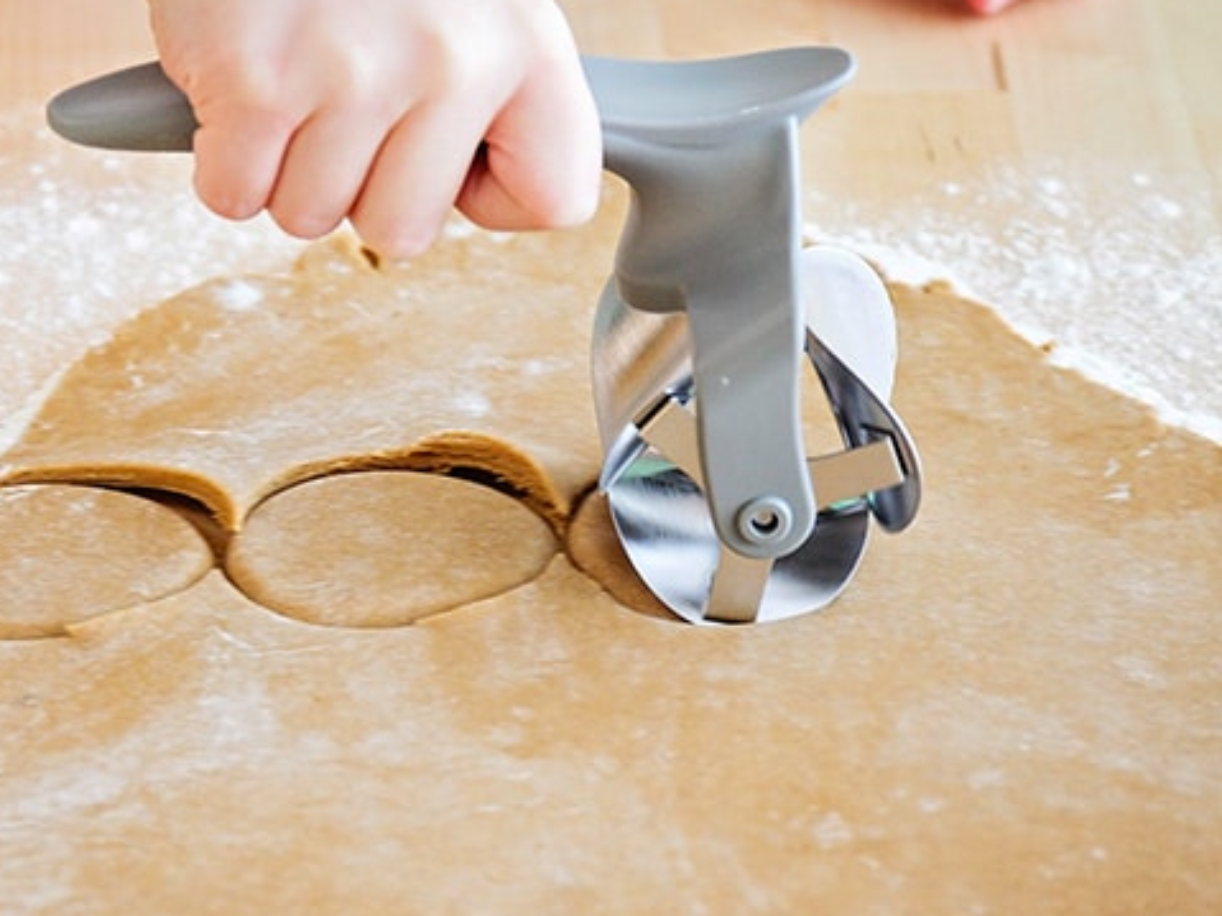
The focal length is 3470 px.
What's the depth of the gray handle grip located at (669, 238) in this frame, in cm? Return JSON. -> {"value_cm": 61.1}
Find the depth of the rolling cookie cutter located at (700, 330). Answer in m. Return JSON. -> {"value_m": 0.614}
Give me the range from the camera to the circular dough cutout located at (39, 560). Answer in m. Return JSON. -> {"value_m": 0.658}
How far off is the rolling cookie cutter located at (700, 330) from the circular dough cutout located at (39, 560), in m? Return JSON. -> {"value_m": 0.135}
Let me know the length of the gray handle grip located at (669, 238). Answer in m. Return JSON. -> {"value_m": 0.132}
